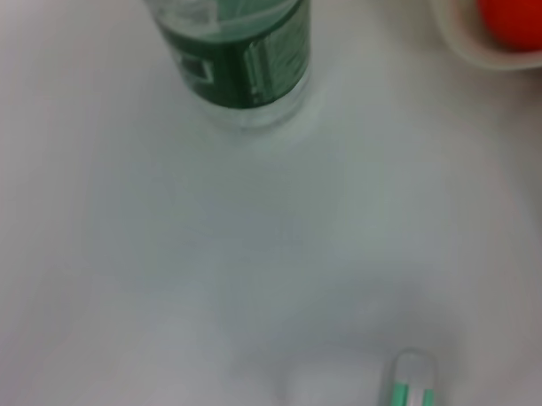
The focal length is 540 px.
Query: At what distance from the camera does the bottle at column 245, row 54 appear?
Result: In camera coordinates, the bottle at column 245, row 54 has a depth of 7 in.
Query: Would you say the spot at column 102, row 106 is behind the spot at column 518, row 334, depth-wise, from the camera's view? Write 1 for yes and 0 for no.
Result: 1
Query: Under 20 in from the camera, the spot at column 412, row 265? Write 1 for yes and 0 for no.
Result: 1
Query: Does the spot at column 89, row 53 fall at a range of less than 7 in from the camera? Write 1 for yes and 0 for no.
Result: 0
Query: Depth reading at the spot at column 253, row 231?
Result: The camera's distance to the spot at column 253, row 231 comes out to 10 in.
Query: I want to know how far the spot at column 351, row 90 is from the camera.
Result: The spot at column 351, row 90 has a depth from the camera of 10 in.
